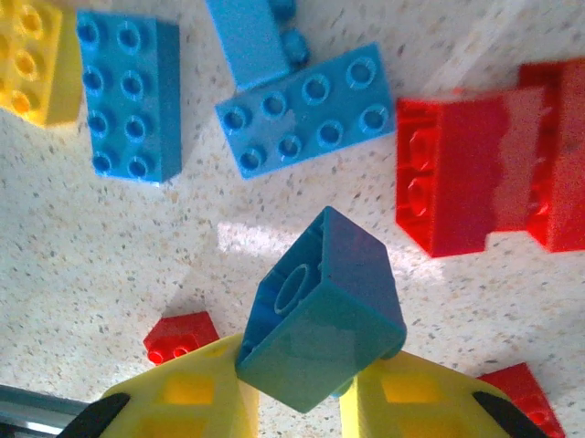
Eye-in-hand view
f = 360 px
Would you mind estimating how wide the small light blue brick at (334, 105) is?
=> Approximately 3.0 centimetres.
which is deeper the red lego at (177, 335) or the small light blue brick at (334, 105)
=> The red lego is farther.
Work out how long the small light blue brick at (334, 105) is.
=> That's around 6.2 centimetres.
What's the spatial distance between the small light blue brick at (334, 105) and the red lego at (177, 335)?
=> About 13.8 centimetres.
